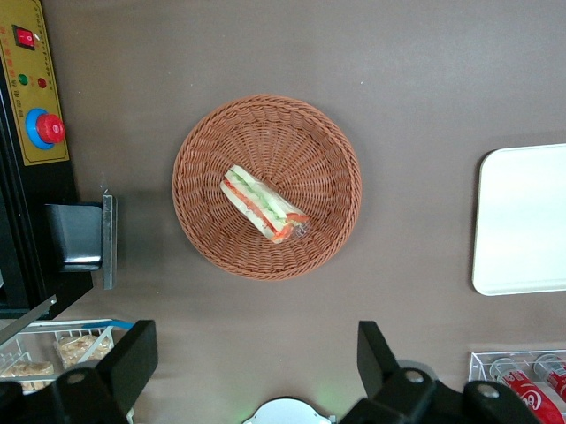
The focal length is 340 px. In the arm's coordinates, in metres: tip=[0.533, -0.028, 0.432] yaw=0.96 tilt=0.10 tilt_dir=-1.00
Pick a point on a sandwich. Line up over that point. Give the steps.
Sandwich: pixel (263, 203)
Where the gripper would land: (285, 184)
Offset right in the picture ~ -0.030 m
Offset up in the picture ~ -0.015 m
Picture right, in the arm's axes = (cos(yaw), sin(yaw)) = (cos(0.96), sin(0.96)) = (0.574, 0.819)
Picture up, in the arm's axes = (-sin(yaw), cos(yaw)) = (-0.819, 0.574)
Move = offset right * picture right + offset up * picture up = -0.030 * (0.574, 0.819) + (-0.015) * (-0.819, 0.574) = (-0.005, -0.033) m
Goal = tip + move = (0.533, -0.028) + (-0.005, -0.033) = (0.528, -0.061) m
Length of the move = sqrt((-0.005)**2 + (-0.033)**2) = 0.033 m
Lined up before the move (within 0.02 m)? 0.033 >= 0.02, so no
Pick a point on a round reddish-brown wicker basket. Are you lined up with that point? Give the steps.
Round reddish-brown wicker basket: pixel (202, 240)
Where the gripper would land: (285, 184)
Offset right in the picture ~ -0.138 m
Offset up in the picture ~ -0.088 m
Picture right, in the arm's axes = (cos(yaw), sin(yaw)) = (cos(0.96), sin(0.96)) = (0.574, 0.819)
Picture up, in the arm's axes = (-sin(yaw), cos(yaw)) = (-0.819, 0.574)
Move = offset right * picture right + offset up * picture up = -0.138 * (0.574, 0.819) + (-0.088) * (-0.819, 0.574) = (-0.007, -0.164) m
Goal = tip + move = (0.533, -0.028) + (-0.007, -0.164) = (0.526, -0.192) m
Length of the move = sqrt((-0.007)**2 + (-0.164)**2) = 0.164 m
Lined up (within 0.02 m)? 0.164 >= 0.02, so no
